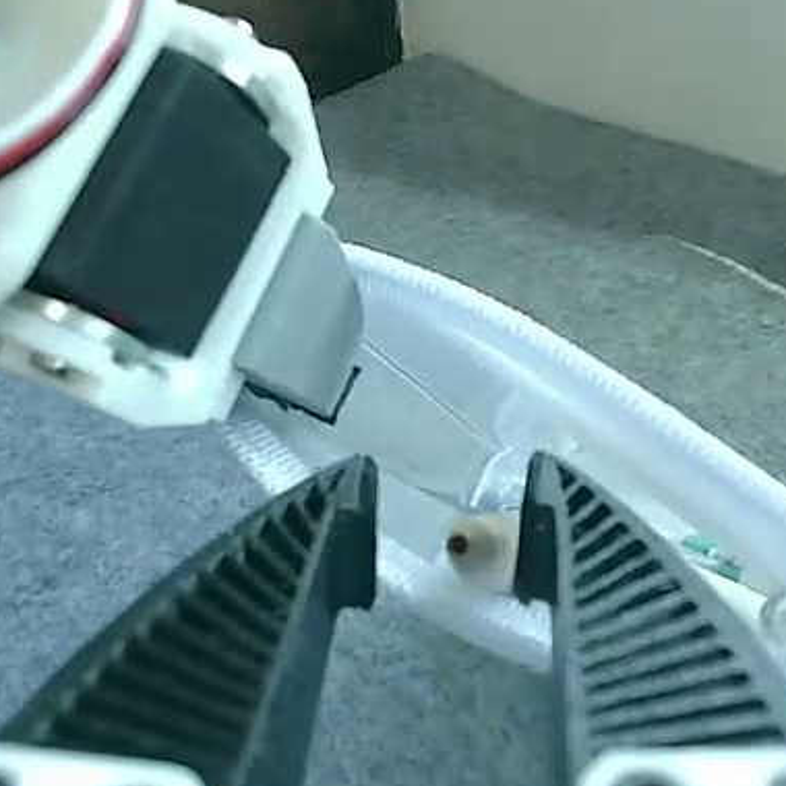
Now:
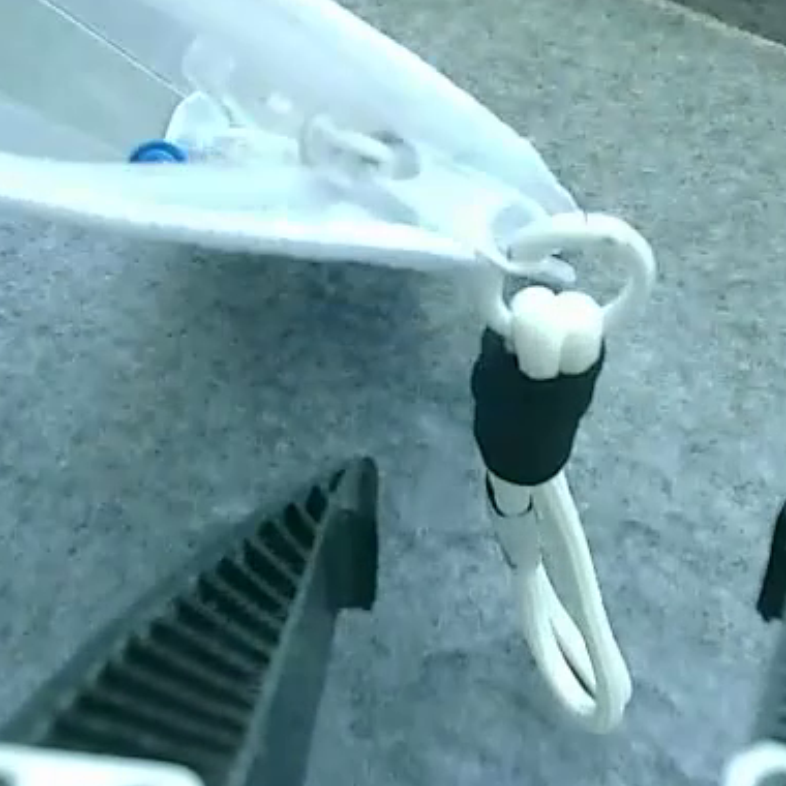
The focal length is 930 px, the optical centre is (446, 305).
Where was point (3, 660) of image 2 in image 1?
out of view
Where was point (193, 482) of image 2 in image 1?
out of view
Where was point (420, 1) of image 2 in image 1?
[696, 342]
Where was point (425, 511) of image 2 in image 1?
out of view
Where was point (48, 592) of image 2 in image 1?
out of view
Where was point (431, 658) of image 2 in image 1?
out of view
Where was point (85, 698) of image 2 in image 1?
on the gripper
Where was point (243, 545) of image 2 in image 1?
on the gripper
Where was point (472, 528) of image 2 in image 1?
out of view
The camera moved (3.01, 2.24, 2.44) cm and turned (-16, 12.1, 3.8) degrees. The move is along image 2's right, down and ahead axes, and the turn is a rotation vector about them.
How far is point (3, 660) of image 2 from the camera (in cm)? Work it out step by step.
Same point in image 1: out of view, so can't triangulate
Depth ≈ 22.5 cm
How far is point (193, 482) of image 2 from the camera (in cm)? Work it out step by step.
Same point in image 1: out of view, so can't triangulate
Depth ≈ 25.3 cm
